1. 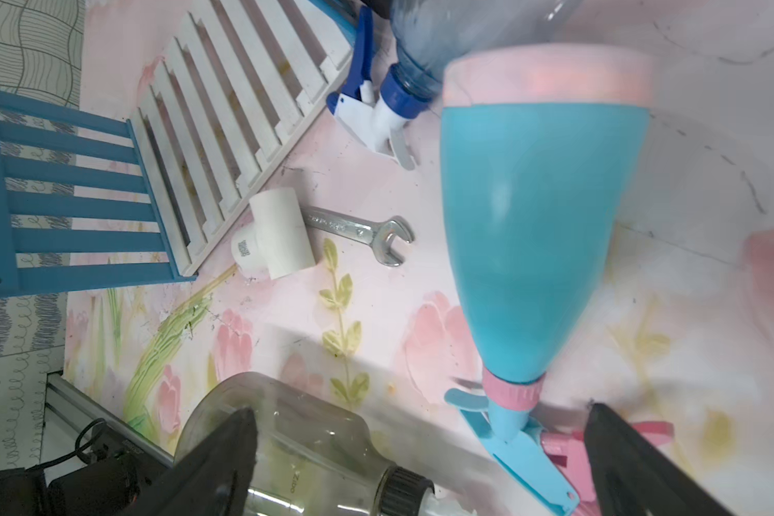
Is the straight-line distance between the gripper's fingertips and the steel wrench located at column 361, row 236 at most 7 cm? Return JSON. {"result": false}
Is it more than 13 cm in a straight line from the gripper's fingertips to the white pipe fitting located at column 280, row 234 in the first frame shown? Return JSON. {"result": true}
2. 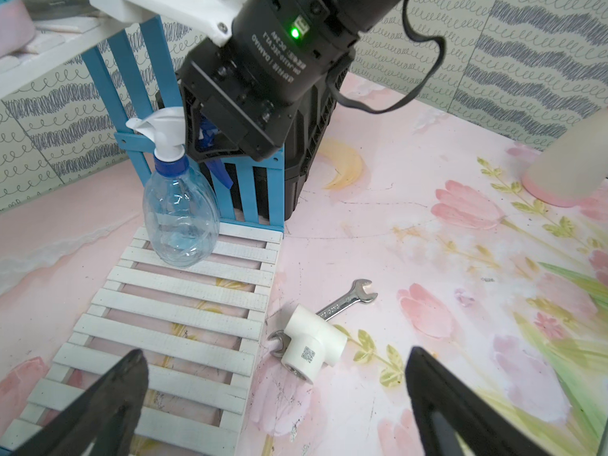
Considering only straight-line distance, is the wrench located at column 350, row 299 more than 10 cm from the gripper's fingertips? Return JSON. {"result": true}
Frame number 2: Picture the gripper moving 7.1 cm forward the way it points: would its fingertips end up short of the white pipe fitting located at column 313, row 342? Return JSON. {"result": true}
